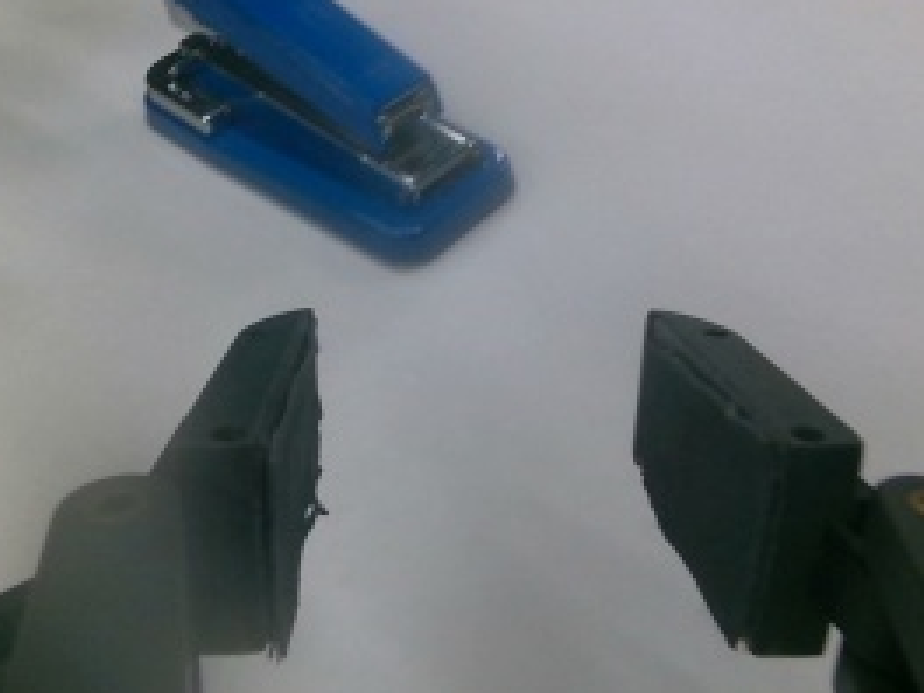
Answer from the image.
Operator: Does a 10cm opening suffice to grasp the stapler @ x=320, y=89 across its width? Yes or no?
Robot: yes
Operator: What depth would a depth sensor at the camera report for the stapler @ x=320, y=89? A rough figure will do.
Robot: around 20cm
